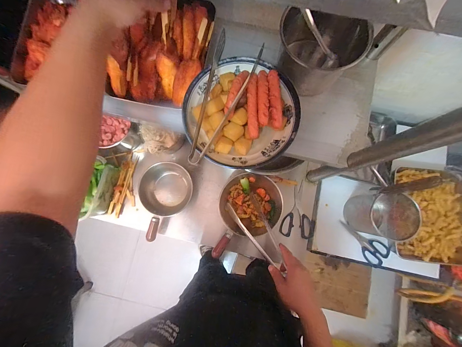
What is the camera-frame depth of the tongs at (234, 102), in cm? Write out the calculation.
Opposite edges: (264, 43), (191, 164)
Physical span across the line of sight: about 24.6 cm
Span in pixels = sqrt((264 - 191)^2 + (164 - 43)^2) = 141 px
Focal length: about 210 px
Distance = focal length * physical span / span in pixels = 210 * 24.6 / 141 = 36.6 cm
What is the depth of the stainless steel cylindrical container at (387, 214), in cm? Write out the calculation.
Opposite edges: (343, 217), (421, 217)
Physical span across the line of sight: about 25.1 cm
Span in pixels = 421 - 343 = 78 px
Distance = focal length * physical span / span in pixels = 210 * 25.1 / 78 = 67.6 cm
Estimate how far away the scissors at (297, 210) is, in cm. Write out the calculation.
Opposite edges: (300, 184), (290, 236)
Physical span across the line of sight: about 16.6 cm
Span in pixels = sqrt((300 - 290)^2 + (236 - 184)^2) = 53 px
Distance = focal length * physical span / span in pixels = 210 * 16.6 / 53 = 65.8 cm
